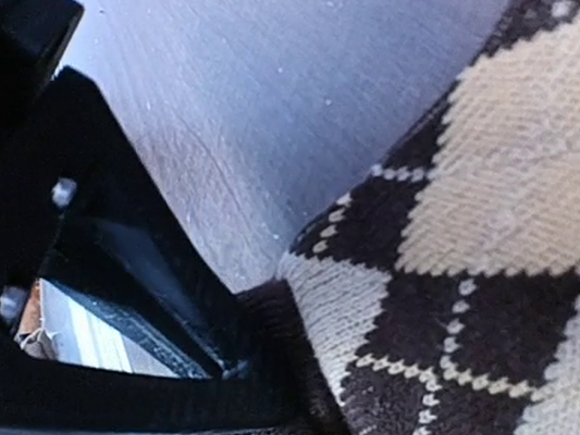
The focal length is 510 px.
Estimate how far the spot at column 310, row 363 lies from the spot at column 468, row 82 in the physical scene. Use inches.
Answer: 2.5
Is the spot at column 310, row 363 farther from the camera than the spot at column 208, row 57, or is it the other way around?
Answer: spot at column 208, row 57
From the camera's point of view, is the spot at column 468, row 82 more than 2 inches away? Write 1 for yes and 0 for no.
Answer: 1
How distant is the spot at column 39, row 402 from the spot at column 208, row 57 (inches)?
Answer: 4.9
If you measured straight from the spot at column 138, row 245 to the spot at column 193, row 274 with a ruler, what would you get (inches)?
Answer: 0.5
